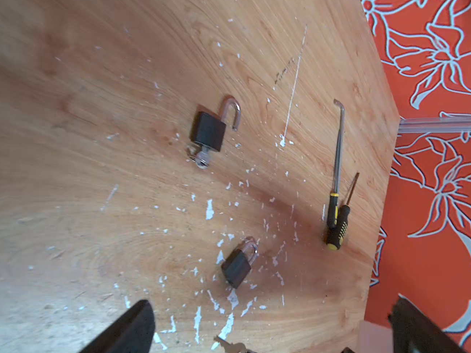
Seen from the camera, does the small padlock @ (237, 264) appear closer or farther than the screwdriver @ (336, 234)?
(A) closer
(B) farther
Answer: A
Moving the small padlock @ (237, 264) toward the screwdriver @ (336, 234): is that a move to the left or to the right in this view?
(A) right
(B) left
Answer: A
